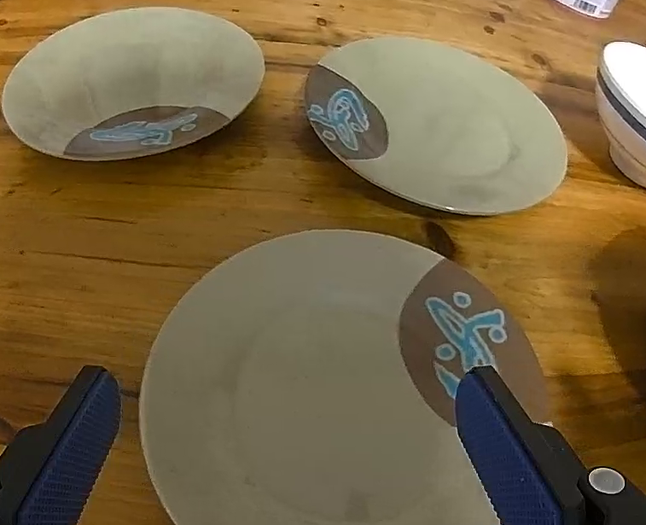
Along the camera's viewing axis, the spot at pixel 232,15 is 34.2 cm out.
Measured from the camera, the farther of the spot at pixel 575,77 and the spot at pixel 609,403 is the spot at pixel 575,77.
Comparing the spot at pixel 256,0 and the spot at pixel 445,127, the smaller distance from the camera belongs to the spot at pixel 445,127.
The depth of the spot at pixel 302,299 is 20.8 cm.
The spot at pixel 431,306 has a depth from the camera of 21.1 cm.
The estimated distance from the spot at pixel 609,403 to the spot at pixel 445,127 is 16.9 cm.
